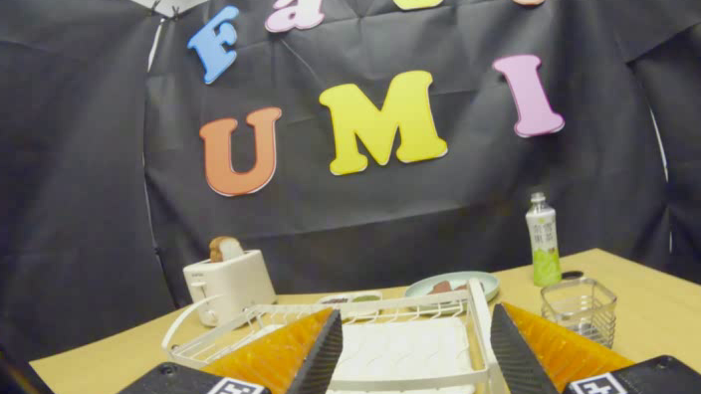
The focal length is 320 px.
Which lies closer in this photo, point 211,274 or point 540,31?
point 211,274

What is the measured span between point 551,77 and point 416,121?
47.2 centimetres

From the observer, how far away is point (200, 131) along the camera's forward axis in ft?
3.468

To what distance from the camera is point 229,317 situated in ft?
2.018

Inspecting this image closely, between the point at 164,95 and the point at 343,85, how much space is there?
2.527 feet

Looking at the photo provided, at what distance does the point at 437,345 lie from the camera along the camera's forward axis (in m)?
0.411

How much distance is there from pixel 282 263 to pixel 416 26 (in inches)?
38.97

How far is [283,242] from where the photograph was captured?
0.995 meters

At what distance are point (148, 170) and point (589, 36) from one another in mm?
1740

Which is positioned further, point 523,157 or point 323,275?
point 323,275

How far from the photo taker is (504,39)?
845 mm

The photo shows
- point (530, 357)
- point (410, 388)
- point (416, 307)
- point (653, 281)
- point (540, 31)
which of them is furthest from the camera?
point (540, 31)

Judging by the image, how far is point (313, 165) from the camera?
0.976 metres

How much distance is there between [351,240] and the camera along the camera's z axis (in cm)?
95.0

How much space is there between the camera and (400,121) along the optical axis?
0.925 metres

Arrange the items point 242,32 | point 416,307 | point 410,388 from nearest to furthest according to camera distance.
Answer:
point 410,388
point 416,307
point 242,32

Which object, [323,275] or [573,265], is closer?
[573,265]

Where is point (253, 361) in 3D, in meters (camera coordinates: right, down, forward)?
(-0.039, 0.068, 0.098)

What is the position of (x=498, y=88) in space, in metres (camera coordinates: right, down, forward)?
(0.437, -0.383, 0.847)

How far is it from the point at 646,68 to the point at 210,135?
1523 millimetres

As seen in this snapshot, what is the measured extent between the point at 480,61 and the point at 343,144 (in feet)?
1.748

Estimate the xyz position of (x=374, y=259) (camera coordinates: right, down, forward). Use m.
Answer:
(0.068, 0.211, 0.935)

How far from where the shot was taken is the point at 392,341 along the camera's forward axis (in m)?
0.458
